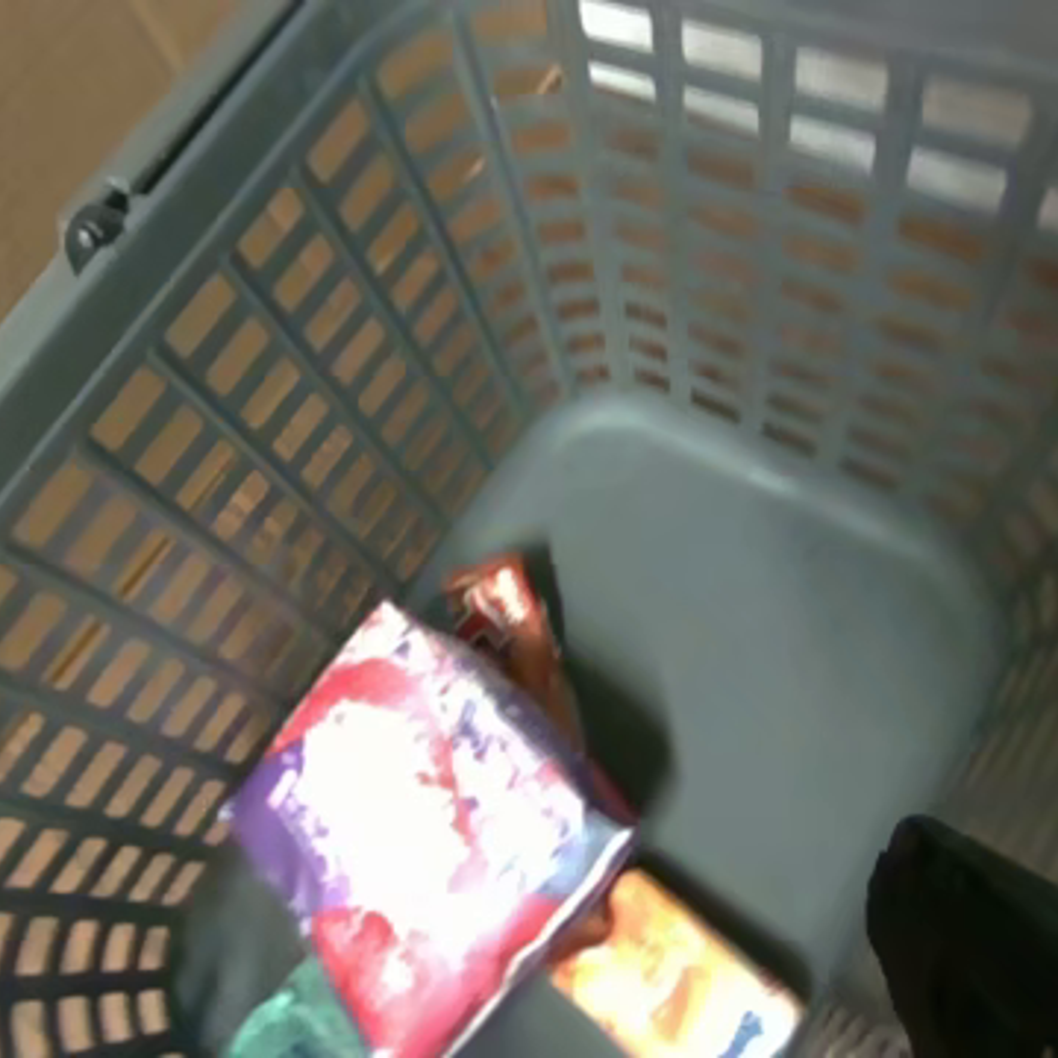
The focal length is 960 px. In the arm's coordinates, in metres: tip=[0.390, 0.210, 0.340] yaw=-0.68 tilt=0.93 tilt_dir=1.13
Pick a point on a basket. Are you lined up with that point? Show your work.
Basket: at (800, 307)
Where the gripper would land if it went straight down: (643, 948)
Error right in the picture: about 0.080 m
Error up in the picture: about 0.208 m
Picture right, in the arm's axes = (cos(yaw), sin(yaw)) = (cos(-0.68), sin(-0.68)) = (0.778, -0.629)
Picture up, in the arm's axes = (-sin(yaw), cos(yaw)) = (0.629, 0.778)
Move = error right * picture right + error up * picture up = 0.080 * (0.778, -0.629) + 0.208 * (0.629, 0.778) = (0.193, 0.112) m
Target = tip + move = (0.390, 0.210) + (0.193, 0.112) = (0.583, 0.322) m
Length of the move = sqrt(0.193^2 + 0.112^2) = 0.223 m
Lined up (within 0.02 m)? 0.223 >= 0.02, so no
